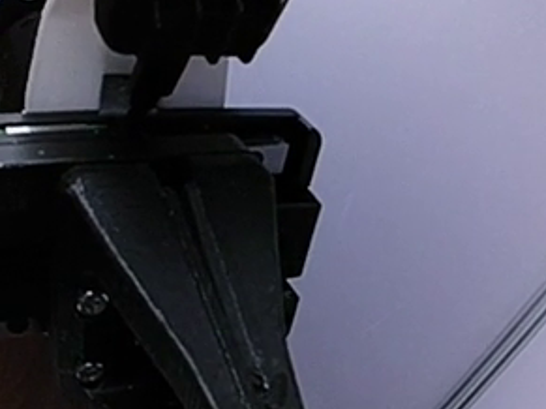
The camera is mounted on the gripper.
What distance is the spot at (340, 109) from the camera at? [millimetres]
I'd say 747 mm.
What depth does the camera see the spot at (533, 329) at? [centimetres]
89.5 cm from the camera.
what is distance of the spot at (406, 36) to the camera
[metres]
0.723 m.
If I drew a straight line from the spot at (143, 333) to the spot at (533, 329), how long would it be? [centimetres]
Close to 90.2 cm.
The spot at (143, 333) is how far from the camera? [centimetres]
Looks like 11.3 cm.
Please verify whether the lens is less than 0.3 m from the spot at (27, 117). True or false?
true
